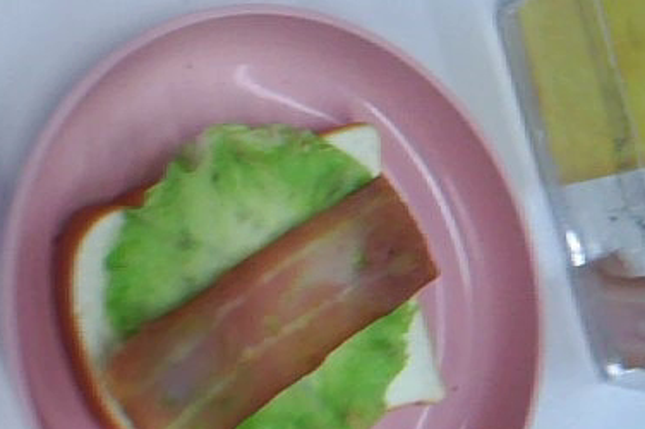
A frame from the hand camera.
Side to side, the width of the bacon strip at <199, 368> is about 44 mm.
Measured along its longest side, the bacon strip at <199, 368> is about 120 mm.
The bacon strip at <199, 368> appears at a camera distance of 268 mm.
